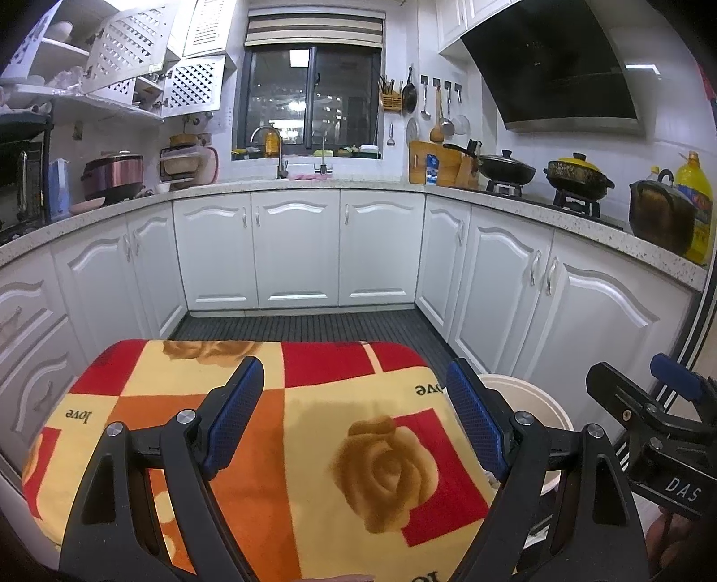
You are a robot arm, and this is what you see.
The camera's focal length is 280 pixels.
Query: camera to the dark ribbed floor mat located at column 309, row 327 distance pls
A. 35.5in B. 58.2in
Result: B
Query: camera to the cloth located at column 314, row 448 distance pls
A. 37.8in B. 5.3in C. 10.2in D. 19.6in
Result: C
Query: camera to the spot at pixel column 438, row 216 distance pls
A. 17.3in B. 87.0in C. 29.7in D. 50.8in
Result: D
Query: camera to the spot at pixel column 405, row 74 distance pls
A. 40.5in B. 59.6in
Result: B
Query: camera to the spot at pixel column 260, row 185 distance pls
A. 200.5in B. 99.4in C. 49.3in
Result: C
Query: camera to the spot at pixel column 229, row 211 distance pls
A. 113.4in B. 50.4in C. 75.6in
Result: B
